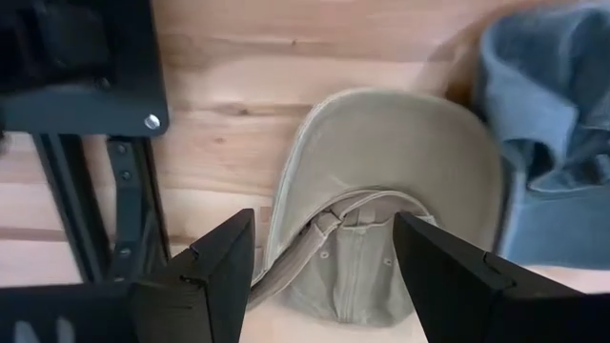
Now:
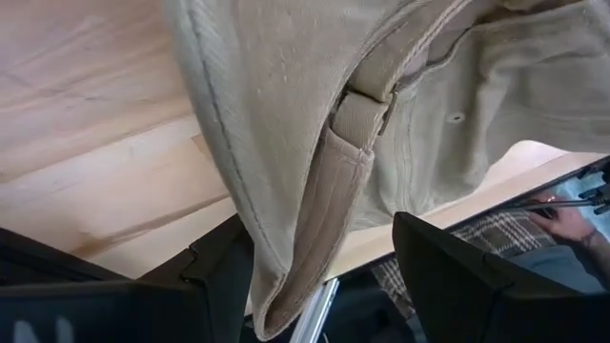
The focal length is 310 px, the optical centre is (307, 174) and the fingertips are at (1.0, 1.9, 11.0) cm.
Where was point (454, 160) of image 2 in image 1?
[383, 291]
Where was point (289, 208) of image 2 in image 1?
[284, 235]
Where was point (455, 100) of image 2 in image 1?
[387, 250]
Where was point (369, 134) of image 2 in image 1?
[328, 227]
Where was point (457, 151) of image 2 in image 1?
[386, 285]
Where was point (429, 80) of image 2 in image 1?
[373, 230]
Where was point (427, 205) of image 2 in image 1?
[361, 319]
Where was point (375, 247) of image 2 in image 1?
out of view
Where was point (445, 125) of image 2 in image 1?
[381, 264]
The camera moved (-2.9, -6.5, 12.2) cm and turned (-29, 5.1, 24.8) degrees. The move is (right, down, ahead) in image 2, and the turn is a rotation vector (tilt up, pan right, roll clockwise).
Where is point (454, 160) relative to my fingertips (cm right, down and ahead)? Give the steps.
Same point in image 1: (383, 291)
Lens distortion: small
Without the rotation = (383, 291) rotated by (29, -5.1, -24.8) degrees = (359, 98)
Disparity in x = 359 - 454 = -95 px
Pixels from centre = 359 - 307 = 52 px
Depth = (focal length · move right - pixels from centre · move ahead) / disparity = (310 · (-2.9) - 52 · 12.2) / (-95) = (-899 - 634.4) / (-95) = -1533.4 / (-95) = 16.1 cm
Right of the camera = (x - centre x) · depth / focal length = (454 - 307) · 16.1 / 310 = 7.6 cm
Down from the camera = (y - centre y) · depth / focal length = (160 - 174) · 16.1 / 310 = -0.7 cm
From the fingertips = (right, down, depth) - fingertips = (7.6, -0.7, 16.1) - (1.0, 1.9, 11.0) = (6.6, -2.6, 5.1) cm
Between the fingers? no
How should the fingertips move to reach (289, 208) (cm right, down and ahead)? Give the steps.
Same point in image 1: (284, 235)
Lens distortion: small
Without the rotation = (284, 235) rotated by (29, -5.1, -24.8) degrees = (249, 90)
Disparity in y = 90 - 208 = -118 px
Pixels from centre = 90 - 174 = -84 px
Depth = (focal length · move down - pixels from centre · move ahead) / disparity = (310 · (-6.5) - (-84) · 12.2) / (-118) = (-2015 - (-1024.8)) / (-118) = -990.2 / (-118) = 8.4 cm
Right of the camera = (x - centre x) · depth / focal length = (289 - 307) · 8.4 / 310 = -0.5 cm
Down from the camera = (y - centre y) · depth / focal length = (208 - 174) · 8.4 / 310 = 0.9 cm
From the fingertips = (right, down, depth) - fingertips = (-0.5, 0.9, 8.4) - (1.0, 1.9, 11.0) = (-1.5, -1.0, -2.6) cm
Between the fingers? maybe
